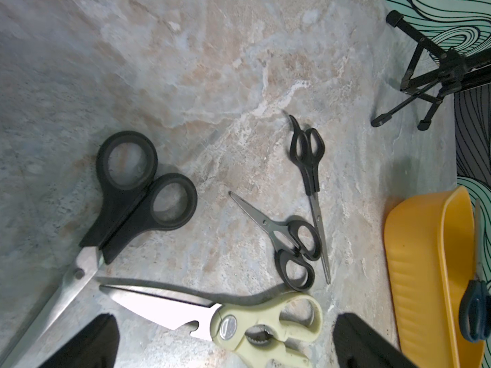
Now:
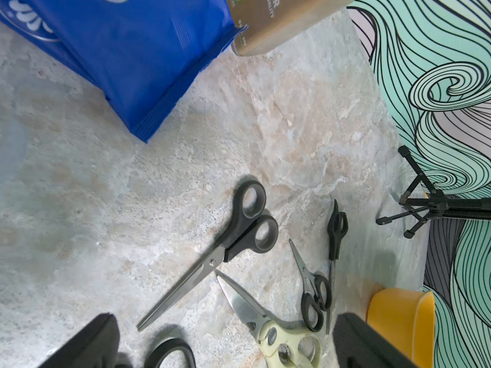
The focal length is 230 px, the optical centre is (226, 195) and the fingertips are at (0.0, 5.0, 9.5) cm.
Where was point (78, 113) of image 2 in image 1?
out of view
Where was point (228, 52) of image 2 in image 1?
out of view
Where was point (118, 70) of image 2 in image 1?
out of view
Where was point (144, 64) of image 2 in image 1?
out of view
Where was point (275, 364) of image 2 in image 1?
[247, 354]
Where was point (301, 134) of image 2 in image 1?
[205, 38]
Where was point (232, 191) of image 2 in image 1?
[89, 159]
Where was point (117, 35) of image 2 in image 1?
out of view
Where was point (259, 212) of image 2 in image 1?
[148, 176]
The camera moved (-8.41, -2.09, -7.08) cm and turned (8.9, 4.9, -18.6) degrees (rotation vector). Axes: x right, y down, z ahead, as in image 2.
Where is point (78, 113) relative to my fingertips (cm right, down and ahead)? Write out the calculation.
In image 1: out of view, so can't triangulate
Depth ~ 12.4 cm
Right of the camera ~ -8.0 cm
Down from the camera ~ -4.1 cm
Offset = (right, down, depth) - fingertips = (-8.0, -4.1, 12.4) - (0.0, 5.0, 9.5) = (-8.0, -9.1, 2.9) cm
Between the fingers? no
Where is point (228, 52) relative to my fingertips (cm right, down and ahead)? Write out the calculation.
In image 1: out of view, so can't triangulate
Depth ~ 18.8 cm
Right of the camera ~ 0.2 cm
Down from the camera ~ -11.0 cm
Offset = (right, down, depth) - fingertips = (0.2, -11.0, 18.8) - (0.0, 5.0, 9.5) = (0.2, -16.0, 9.3) cm
Between the fingers? no
